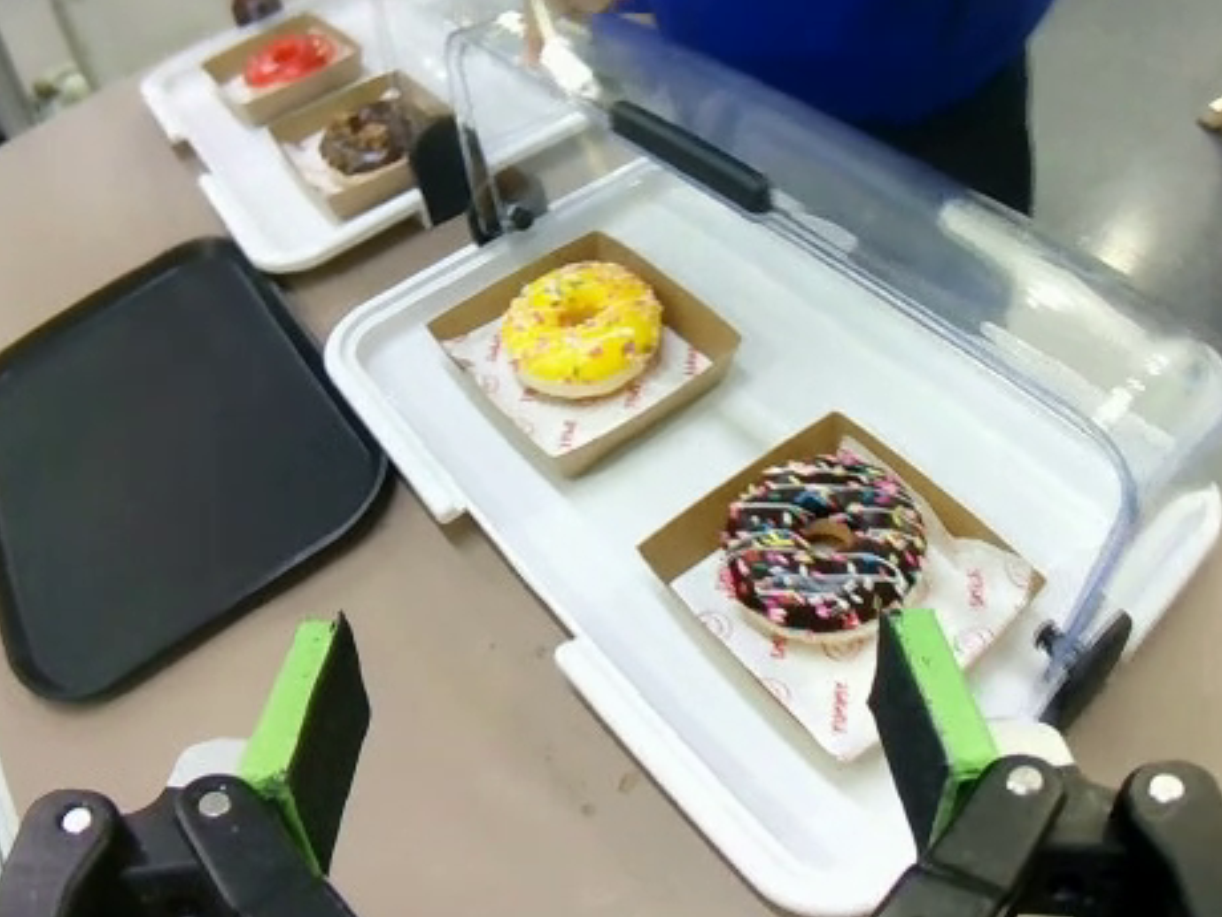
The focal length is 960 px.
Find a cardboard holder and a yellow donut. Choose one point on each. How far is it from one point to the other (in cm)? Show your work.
Cardboard holder: at (692, 317), depth ~ 55.3 cm
Yellow donut: at (580, 336), depth ~ 53.1 cm
Difference across the image ~ 6.3 cm
Depth difference = 55.3 - 53.1 = 2.2 cm
Straight-line distance = sqrt(difference across the image**2 + depth difference**2) = sqrt(6.3**2 + 2.2**2) = 6.7 cm
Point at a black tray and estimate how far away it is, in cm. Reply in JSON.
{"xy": [166, 455], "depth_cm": 54.2}
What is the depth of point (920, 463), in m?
0.49
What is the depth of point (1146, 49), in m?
2.45
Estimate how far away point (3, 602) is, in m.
0.46
